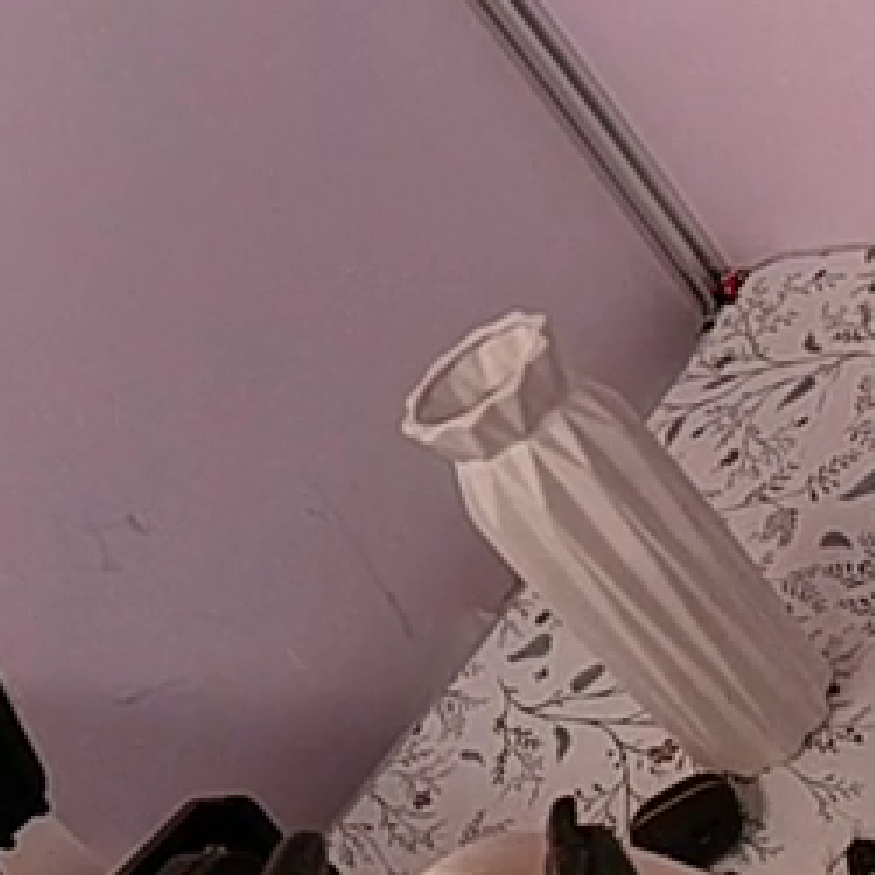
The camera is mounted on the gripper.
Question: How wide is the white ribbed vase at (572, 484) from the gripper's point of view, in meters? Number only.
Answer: 0.08

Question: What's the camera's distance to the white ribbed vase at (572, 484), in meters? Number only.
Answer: 0.45

